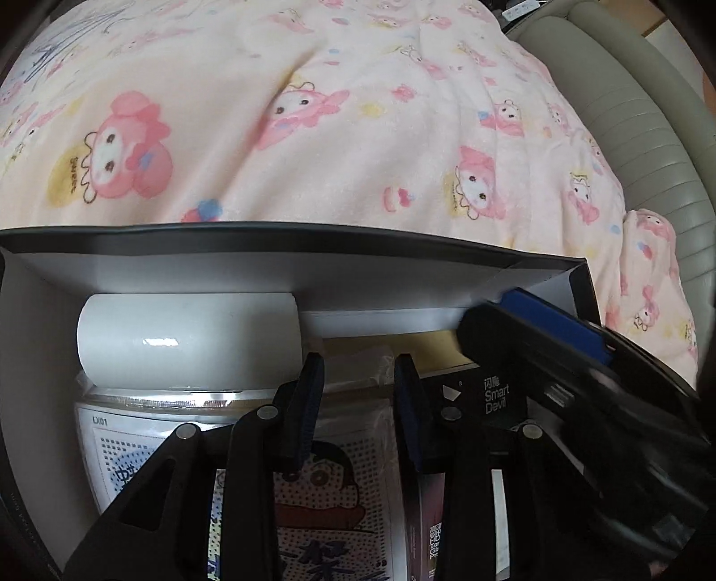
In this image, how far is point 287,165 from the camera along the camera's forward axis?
0.159 m

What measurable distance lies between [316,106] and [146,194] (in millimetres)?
136

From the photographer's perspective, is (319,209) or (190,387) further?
(319,209)

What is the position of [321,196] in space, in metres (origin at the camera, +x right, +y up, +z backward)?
(-0.023, 0.061, -0.165)

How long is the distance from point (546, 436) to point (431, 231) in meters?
0.163

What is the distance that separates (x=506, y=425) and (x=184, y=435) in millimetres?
179

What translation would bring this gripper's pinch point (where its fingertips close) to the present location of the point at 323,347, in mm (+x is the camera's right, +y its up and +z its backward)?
(-18, 8, -9)

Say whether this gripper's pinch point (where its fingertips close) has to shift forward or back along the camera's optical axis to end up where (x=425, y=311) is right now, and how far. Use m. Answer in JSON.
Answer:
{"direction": "forward", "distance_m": 0.036}

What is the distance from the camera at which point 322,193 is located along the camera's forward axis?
0.165 m

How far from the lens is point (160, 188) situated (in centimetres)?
12.6

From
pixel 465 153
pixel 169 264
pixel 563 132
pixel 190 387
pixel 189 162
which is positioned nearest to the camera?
pixel 169 264

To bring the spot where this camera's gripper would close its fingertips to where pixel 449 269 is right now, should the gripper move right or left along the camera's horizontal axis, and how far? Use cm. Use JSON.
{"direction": "right", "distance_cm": 3.6}

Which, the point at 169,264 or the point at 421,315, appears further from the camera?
the point at 421,315

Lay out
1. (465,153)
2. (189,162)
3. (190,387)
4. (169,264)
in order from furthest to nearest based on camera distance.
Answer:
(465,153)
(189,162)
(190,387)
(169,264)

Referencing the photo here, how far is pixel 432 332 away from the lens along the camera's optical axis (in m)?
0.166

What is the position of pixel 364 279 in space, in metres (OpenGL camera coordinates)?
(0.002, 0.006, -0.102)

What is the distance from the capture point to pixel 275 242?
6.9 centimetres

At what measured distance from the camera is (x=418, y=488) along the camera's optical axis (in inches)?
4.70

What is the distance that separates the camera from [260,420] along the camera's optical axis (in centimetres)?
7.2

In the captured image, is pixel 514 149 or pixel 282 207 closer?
pixel 282 207

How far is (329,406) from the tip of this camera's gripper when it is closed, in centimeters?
2.4

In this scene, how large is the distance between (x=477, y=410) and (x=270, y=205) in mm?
176

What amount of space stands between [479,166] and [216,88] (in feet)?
0.768

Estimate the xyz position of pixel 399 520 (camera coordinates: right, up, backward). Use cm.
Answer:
(2.2, -12.2, -11.1)

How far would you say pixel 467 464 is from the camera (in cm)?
5.7

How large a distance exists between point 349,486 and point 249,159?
0.648 feet

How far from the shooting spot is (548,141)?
0.281 metres
